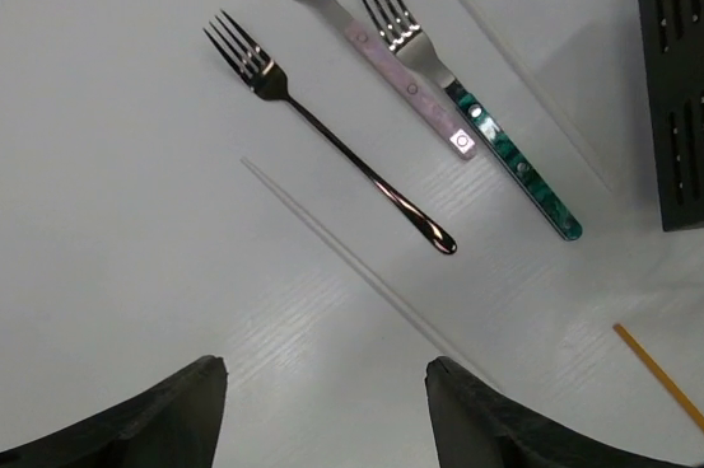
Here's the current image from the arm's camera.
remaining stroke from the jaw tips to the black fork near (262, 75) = 9.5 inches.
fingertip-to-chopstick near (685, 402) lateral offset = 8.9 inches to the right.
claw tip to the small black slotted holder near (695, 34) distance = 9.4 inches.
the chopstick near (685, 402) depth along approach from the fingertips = 2.8 inches.
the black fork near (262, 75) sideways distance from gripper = 1.9 inches to the left.
